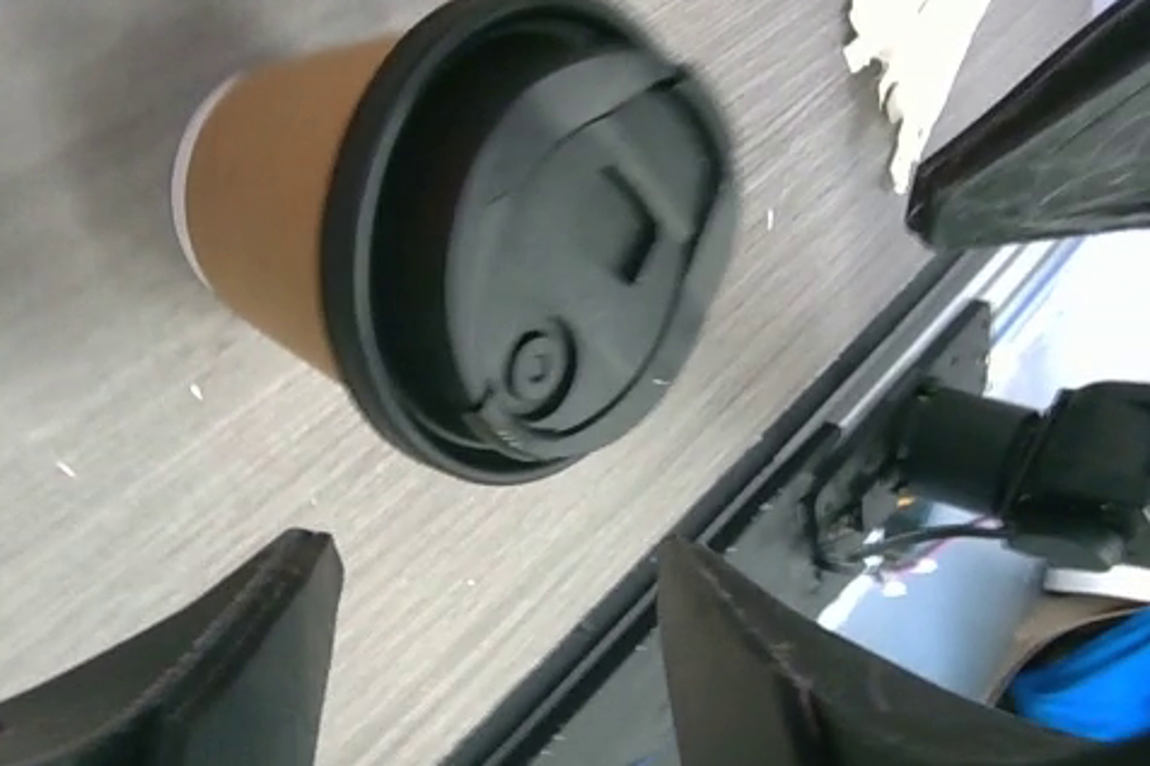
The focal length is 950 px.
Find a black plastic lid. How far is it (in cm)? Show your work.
Location: (530, 221)
Opposite edges: (427, 461), (615, 13)
Apparent span = sqrt((615 - 427)**2 + (461 - 13)**2) = 486 px
Actual span ~ 8.3 cm
Distance from the camera = focal length * actual span / apparent span = 950 * 8.3 / 486 = 16.2 cm
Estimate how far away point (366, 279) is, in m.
0.144
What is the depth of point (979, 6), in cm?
45.6
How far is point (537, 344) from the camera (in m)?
0.157
